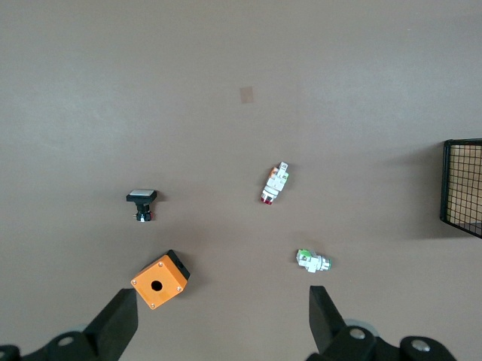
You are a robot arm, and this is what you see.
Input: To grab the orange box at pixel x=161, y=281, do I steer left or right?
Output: Left.
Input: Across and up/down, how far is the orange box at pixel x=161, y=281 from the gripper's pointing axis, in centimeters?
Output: Left 14.4 cm, down 15.4 cm.
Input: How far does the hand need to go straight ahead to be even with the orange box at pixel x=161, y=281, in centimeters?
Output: About 36.8 cm.
